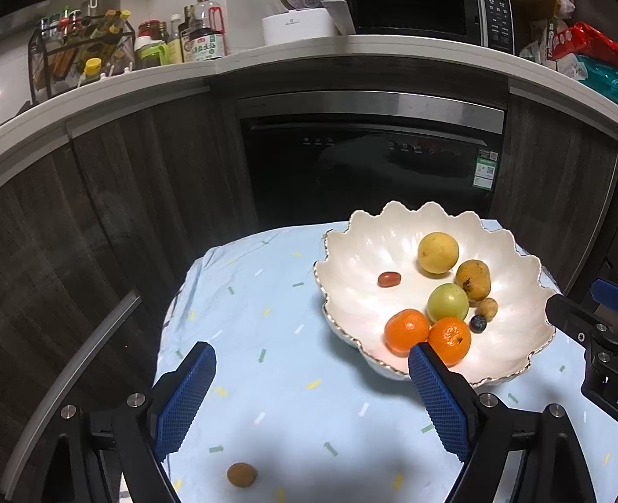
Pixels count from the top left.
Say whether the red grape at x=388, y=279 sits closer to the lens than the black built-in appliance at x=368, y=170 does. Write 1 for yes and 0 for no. 1
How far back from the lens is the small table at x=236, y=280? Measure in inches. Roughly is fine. 14in.
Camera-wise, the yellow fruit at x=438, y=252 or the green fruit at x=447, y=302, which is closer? The green fruit.
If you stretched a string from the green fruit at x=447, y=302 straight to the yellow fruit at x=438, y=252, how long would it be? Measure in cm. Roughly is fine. 8cm.
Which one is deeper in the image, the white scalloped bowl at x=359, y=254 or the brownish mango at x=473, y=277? The white scalloped bowl.
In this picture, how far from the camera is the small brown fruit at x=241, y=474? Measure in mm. 153mm.
